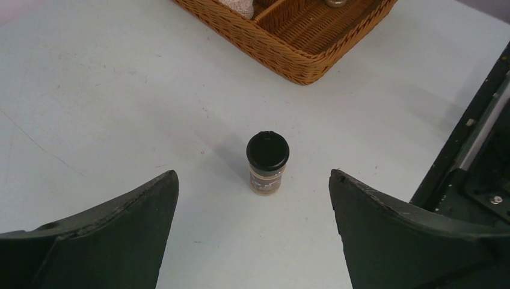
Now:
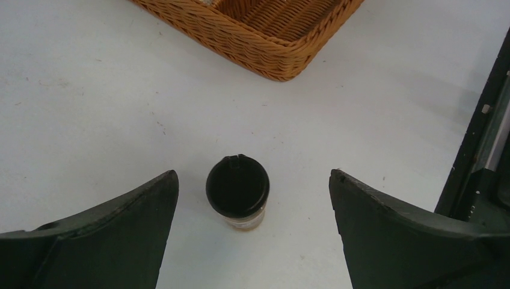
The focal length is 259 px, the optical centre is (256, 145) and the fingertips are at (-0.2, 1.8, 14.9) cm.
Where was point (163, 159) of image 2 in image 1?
[205, 136]
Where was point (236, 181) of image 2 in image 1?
[267, 147]
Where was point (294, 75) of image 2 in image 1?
[313, 81]
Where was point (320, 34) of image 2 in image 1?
[336, 50]
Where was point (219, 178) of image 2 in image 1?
[256, 144]
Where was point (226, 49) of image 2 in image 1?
[260, 55]
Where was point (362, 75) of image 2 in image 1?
[368, 86]
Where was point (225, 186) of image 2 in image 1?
[259, 149]
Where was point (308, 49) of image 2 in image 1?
[326, 61]
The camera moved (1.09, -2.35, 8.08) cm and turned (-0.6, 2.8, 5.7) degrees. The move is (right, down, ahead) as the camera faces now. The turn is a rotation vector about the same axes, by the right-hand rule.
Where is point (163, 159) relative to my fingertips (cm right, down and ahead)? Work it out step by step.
In image 1: (205, 136)
Lens distortion: small
Without the rotation = (205, 136) rotated by (0.6, -2.8, -5.7) degrees = (191, 139)
Shift in x = 191 - 163 = 28 px
Pixels from centre = 191 - 256 = -65 px
Depth = (focal length × move right - pixels from centre × move ahead) / shift = (259 × 1.09 - (-65) × 8.08) / 28 = (282.31 - (-525.2)) / 28 = 807.51 / 28 = 28.8 cm
Right of the camera = (x - centre x) × depth / focal length = (163 - 256) × 28.8 / 259 = -10.3 cm
Down from the camera = (y - centre y) × depth / focal length = (159 - 145) × 28.8 / 259 = 1.6 cm
Offset = (right, down, depth) - fingertips = (-10.3, 1.6, 28.8) - (-0.2, 1.8, 14.9) = (-10.1, -0.2, 13.9) cm
Would the fingertips close on that exact spot? no
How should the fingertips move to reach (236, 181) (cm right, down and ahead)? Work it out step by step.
In image 1: (267, 147)
Lens distortion: small
Without the rotation = (267, 147) rotated by (0.6, -2.8, -5.7) degrees = (254, 144)
Shift in y = 144 - 181 = -37 px
Pixels from centre = 144 - 145 = -1 px
Depth = (focal length × move down - pixels from centre × move ahead) / shift = (259 × (-2.35) - (-1) × 8.08) / (-37) = (-608.65 - (-8.08)) / (-37) = -600.57 / (-37) = 16.2 cm
Right of the camera = (x - centre x) × depth / focal length = (236 - 256) × 16.2 / 259 = -1.3 cm
Down from the camera = (y - centre y) × depth / focal length = (181 - 145) × 16.2 / 259 = 2.3 cm
Offset = (right, down, depth) - fingertips = (-1.3, 2.3, 16.2) - (-0.2, 1.8, 14.9) = (-1.1, 0.5, 1.3) cm
Would the fingertips close on that exact spot? maybe
